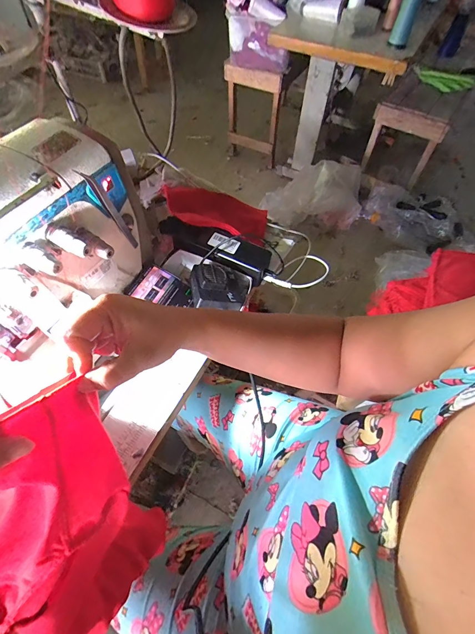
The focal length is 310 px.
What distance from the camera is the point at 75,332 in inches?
9.10

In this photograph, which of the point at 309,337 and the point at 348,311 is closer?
the point at 309,337

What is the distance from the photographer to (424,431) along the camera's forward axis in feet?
0.65

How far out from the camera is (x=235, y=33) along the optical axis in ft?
5.00

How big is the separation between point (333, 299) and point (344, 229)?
0.51 metres

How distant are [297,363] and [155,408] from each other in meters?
0.22

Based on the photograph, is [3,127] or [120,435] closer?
[120,435]

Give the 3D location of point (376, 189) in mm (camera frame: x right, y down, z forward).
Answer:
(750, -687, 1666)

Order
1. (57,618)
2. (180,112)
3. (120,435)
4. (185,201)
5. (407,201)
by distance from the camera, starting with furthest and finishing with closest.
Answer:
1. (180,112)
2. (407,201)
3. (185,201)
4. (120,435)
5. (57,618)

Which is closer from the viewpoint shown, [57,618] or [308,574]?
[308,574]

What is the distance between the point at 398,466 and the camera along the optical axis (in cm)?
20.1

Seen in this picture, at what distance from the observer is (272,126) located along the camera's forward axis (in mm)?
1871

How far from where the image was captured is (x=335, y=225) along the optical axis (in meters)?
1.78

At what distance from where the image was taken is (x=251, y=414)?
0.54 meters

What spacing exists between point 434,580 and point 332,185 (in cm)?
177.0

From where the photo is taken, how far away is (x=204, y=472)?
41.26 inches

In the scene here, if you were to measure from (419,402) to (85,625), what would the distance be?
0.36 m

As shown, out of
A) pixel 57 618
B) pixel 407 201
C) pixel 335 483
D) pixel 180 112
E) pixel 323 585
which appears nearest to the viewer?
pixel 323 585

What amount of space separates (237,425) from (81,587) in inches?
11.75

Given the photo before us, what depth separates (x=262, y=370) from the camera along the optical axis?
0.34m

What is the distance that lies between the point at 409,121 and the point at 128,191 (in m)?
1.48

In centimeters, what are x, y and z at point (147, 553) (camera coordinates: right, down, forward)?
(-10.5, 27.4, 35.9)

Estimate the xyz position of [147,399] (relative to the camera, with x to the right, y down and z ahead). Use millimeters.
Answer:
(-129, 118, 441)
